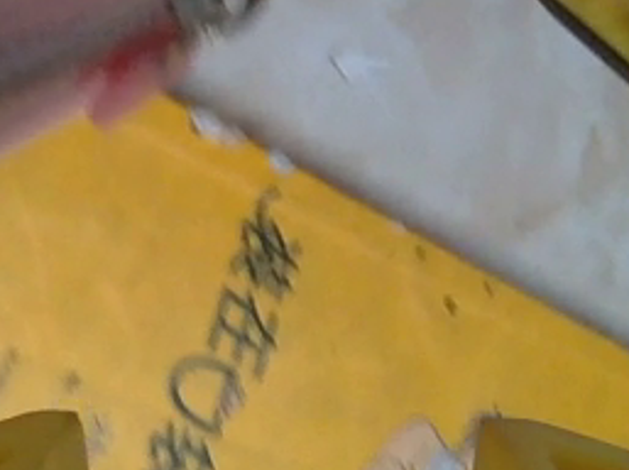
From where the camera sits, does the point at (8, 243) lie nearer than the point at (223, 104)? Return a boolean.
true
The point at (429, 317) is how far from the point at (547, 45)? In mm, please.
About 73 millimetres, straight-line.
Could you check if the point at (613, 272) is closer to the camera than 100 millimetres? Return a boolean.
false
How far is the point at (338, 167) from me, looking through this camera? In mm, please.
It's 211 millimetres away.
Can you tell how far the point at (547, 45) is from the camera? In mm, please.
It's 234 millimetres away.
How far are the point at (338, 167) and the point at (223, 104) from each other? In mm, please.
Estimated: 32 millimetres.
